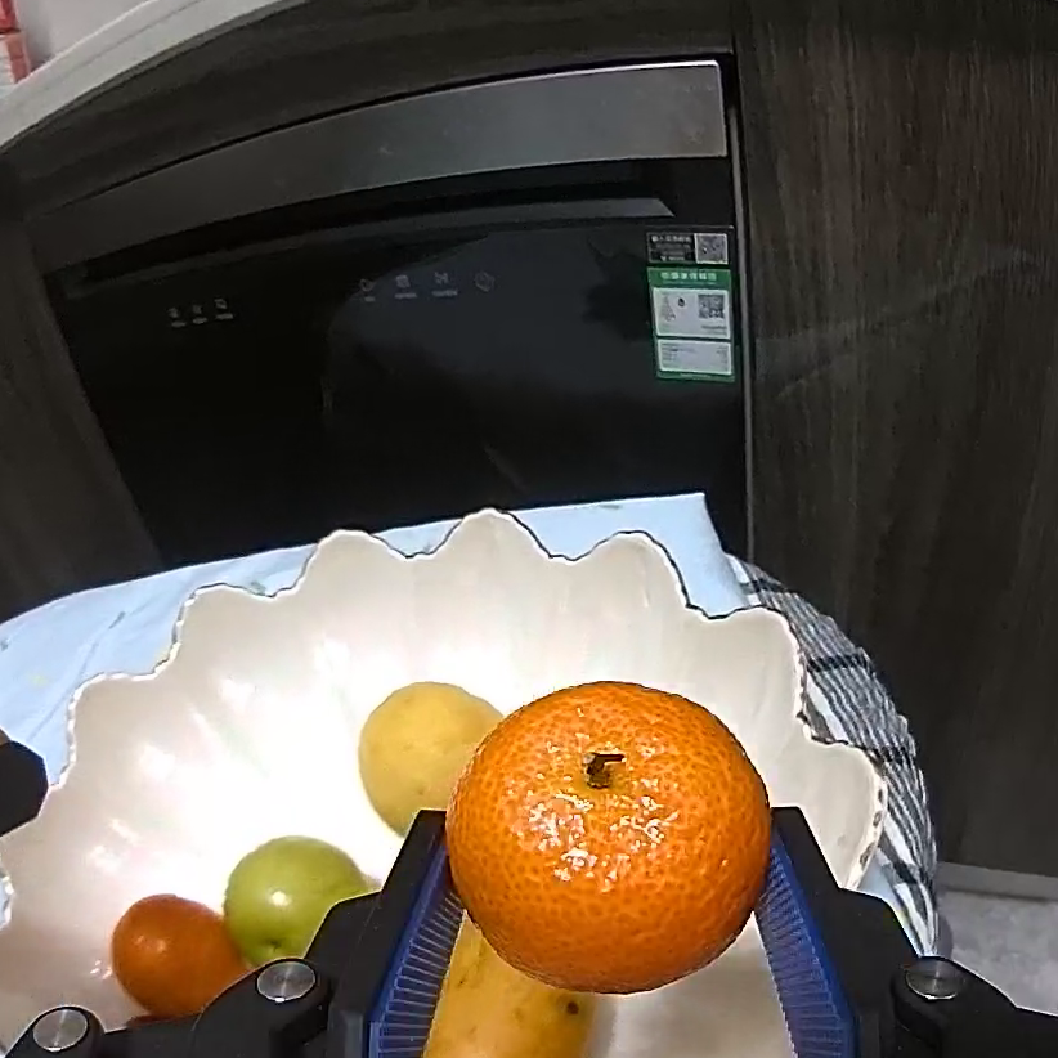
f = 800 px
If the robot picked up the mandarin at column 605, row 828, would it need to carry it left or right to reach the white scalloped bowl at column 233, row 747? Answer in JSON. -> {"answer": "left"}
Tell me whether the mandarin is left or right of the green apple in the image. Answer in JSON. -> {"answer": "right"}
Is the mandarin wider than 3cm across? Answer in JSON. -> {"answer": true}
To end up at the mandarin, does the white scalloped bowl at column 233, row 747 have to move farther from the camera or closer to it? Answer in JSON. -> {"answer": "closer"}
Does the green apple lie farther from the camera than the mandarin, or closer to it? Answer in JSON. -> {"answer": "farther"}
